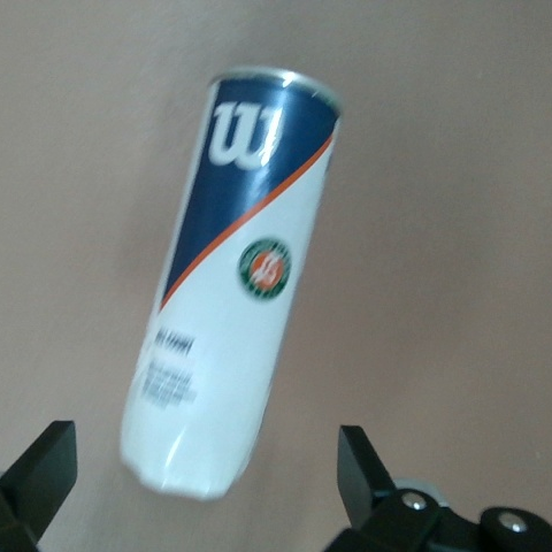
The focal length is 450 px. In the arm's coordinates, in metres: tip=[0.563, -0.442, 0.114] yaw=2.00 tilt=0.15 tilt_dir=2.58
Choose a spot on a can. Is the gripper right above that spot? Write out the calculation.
Can: at (200, 388)
Spot straight below the gripper: (202, 413)
Gap right in the image ≈ 0.000 m
Gap up in the image ≈ 0.012 m
Image right, in the arm's axes = (cos(yaw), sin(yaw)) = (cos(2.00), sin(2.00)) = (-0.416, 0.909)
Image up, in the arm's axes = (-sin(yaw), cos(yaw)) = (-0.909, -0.416)
Move = gap right × image right + gap up × image up = 0.000 × (-0.416, 0.909) + 0.012 × (-0.909, -0.416) = (-0.011, -0.005) m
Target = tip + move = (0.563, -0.442) + (-0.011, -0.005) = (0.552, -0.447) m
Distance to move = √((-0.011)² + (-0.005)²) = 0.012 m
Lined up (within 0.02 m)? 0.012 < 0.02, so yes
